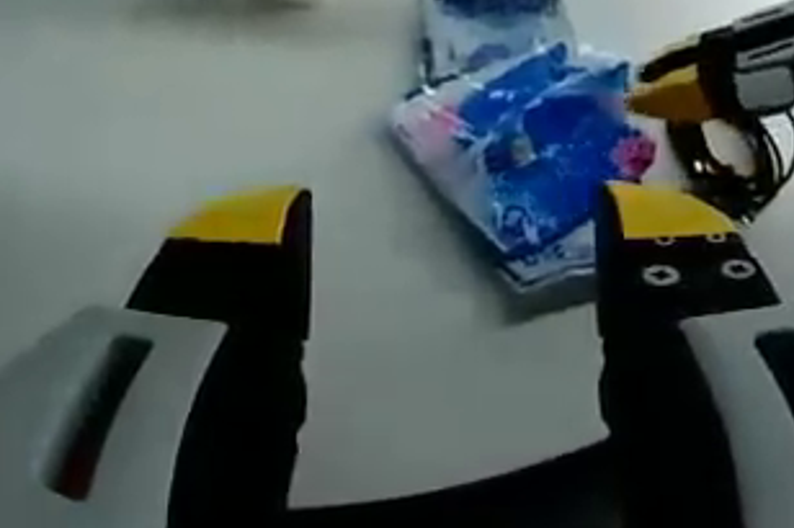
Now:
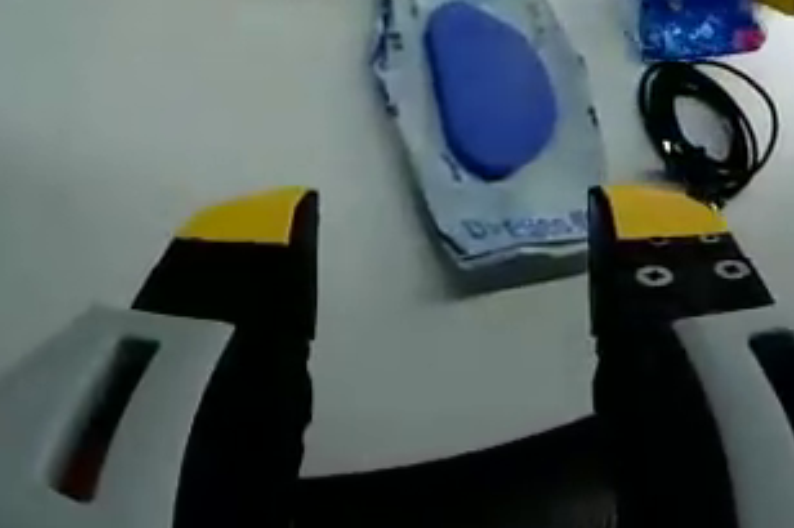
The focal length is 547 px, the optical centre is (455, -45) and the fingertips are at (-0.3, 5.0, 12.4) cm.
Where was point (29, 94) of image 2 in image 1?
[81, 154]
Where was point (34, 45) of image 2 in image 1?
[84, 106]
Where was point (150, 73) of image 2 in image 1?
[202, 129]
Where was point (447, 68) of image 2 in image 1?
[483, 107]
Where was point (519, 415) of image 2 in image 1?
[535, 440]
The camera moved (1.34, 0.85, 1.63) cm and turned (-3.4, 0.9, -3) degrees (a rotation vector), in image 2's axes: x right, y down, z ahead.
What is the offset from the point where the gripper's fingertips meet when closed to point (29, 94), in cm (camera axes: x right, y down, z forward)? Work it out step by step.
In image 1: (81, 154)
Lens distortion: too large to triangulate
Depth ~ 18.6 cm
Right of the camera ~ -19.3 cm
Down from the camera ~ 6.3 cm
From the fingertips = (right, down, depth) - fingertips = (-19.3, 6.3, 18.6) - (-0.3, 5.0, 12.4) = (-19.0, 1.3, 6.2) cm
Between the fingers? no
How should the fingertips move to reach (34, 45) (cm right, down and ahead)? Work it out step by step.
In image 1: (84, 106)
Lens distortion: too large to triangulate
Depth ~ 20.2 cm
Right of the camera ~ -20.1 cm
Down from the camera ~ 4.3 cm
From the fingertips = (right, down, depth) - fingertips = (-20.1, 4.3, 20.2) - (-0.3, 5.0, 12.4) = (-19.8, -0.7, 7.8) cm
Between the fingers? no
